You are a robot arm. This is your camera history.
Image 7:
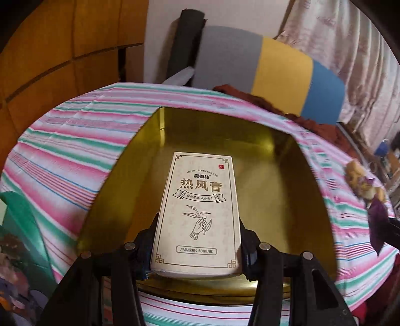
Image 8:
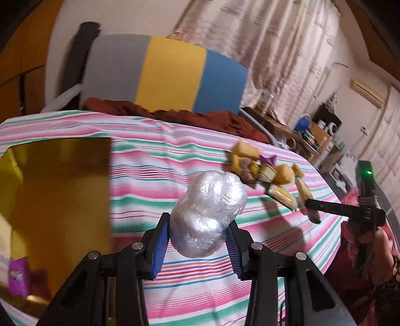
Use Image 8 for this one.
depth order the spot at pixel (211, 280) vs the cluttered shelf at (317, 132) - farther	The cluttered shelf at (317, 132).
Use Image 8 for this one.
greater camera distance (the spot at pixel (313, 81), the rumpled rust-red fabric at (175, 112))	The spot at pixel (313, 81).
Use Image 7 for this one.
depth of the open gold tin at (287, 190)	22.3 centimeters.
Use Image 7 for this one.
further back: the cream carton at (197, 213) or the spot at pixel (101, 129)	The spot at pixel (101, 129).
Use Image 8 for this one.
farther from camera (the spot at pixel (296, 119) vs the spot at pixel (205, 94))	The spot at pixel (296, 119).
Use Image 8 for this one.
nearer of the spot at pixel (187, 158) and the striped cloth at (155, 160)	The striped cloth at (155, 160).
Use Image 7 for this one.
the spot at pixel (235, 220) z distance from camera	9.2 centimeters.
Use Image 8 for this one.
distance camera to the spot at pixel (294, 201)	33.4 centimeters.
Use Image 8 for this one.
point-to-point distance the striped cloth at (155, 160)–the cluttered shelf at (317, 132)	236.8 centimeters.
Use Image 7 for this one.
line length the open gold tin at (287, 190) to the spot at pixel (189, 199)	20.0 centimeters.
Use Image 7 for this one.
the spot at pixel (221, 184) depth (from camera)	11.0 centimeters.
